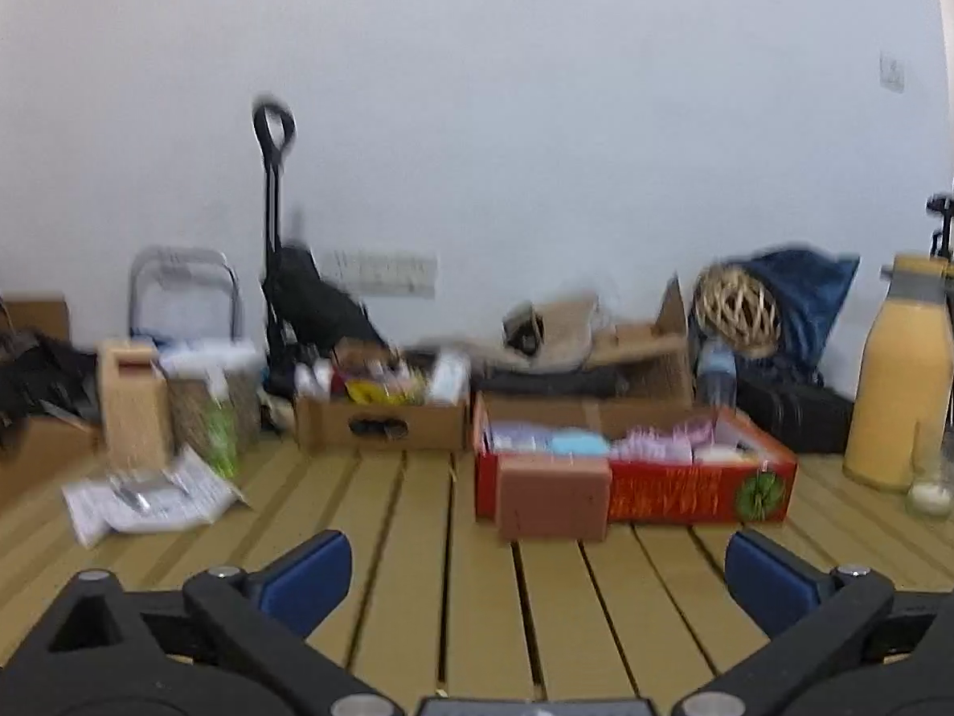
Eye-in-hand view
### Suppose the image is a map with north at the top. Is the brownish-pink sponge block at (554,495) north of the yellow thermos jug at (906,383)?
A. no B. yes
A.

### Is the wrapped packet at (142,505)'s pixel column index in the image lower than the yellow thermos jug at (906,383)'s?
A. yes B. no
A.

### From the camera's view, which side of the yellow thermos jug at (906,383) should I push, right or left, to slide it toward the wrapped packet at (142,505)?
A. right B. left
A.

### Which of the wrapped packet at (142,505) or the yellow thermos jug at (906,383) leaves more empty space between itself and the bottom of the image?
A. the wrapped packet B. the yellow thermos jug
B.

### Suppose the red cardboard box at (705,487) gets bumped leftward in the photo. Does that move it toward the centre?
A. no B. yes
B.

